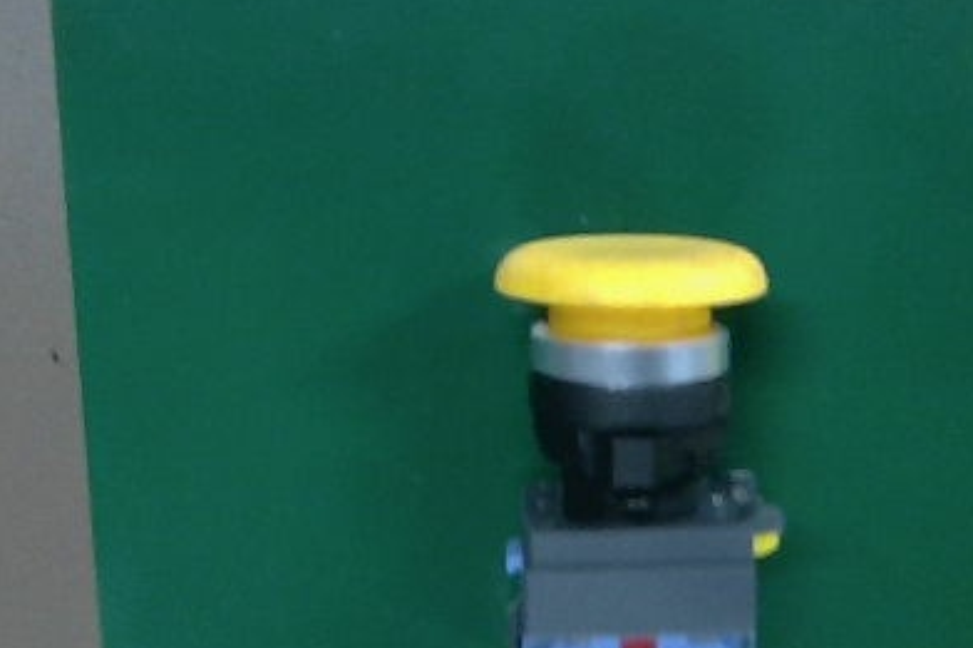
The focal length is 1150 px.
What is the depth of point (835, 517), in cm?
18.5
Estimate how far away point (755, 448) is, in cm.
18.4
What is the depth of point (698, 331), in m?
0.163
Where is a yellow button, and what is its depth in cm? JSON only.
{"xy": [604, 284], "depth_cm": 15.6}
